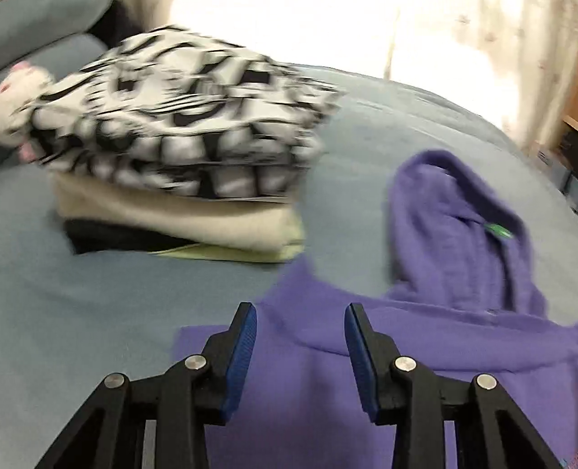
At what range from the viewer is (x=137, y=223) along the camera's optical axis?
8.03 inches

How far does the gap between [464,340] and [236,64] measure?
33.2 centimetres

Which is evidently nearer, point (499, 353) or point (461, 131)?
point (499, 353)

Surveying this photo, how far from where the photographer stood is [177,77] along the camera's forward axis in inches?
8.39

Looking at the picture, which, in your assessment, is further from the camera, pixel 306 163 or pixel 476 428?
pixel 306 163

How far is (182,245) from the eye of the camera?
0.233 meters

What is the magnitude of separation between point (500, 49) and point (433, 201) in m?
1.102

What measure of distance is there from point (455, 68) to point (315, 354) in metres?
1.213

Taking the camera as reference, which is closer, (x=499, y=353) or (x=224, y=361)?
(x=224, y=361)

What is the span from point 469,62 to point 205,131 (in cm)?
120.6

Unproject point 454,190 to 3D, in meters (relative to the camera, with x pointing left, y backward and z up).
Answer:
(-0.242, -0.353, 0.066)

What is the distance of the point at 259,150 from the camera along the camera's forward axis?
0.169 metres

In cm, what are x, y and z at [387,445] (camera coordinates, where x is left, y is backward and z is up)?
(-5.9, -12.6, -12.8)

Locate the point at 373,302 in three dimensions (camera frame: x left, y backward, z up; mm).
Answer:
(-66, -204, -53)

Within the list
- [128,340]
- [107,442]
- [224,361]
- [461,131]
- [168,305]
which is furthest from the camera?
[461,131]

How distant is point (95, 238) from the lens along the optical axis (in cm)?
21.3

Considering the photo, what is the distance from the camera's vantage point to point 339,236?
28.3cm

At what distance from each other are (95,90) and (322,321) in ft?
0.839

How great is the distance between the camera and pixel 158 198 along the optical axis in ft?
0.643

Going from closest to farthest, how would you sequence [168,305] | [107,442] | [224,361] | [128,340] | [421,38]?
1. [107,442]
2. [224,361]
3. [128,340]
4. [168,305]
5. [421,38]

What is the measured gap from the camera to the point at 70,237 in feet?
0.683

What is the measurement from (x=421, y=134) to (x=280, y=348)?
553 mm

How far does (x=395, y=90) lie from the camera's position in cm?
82.1
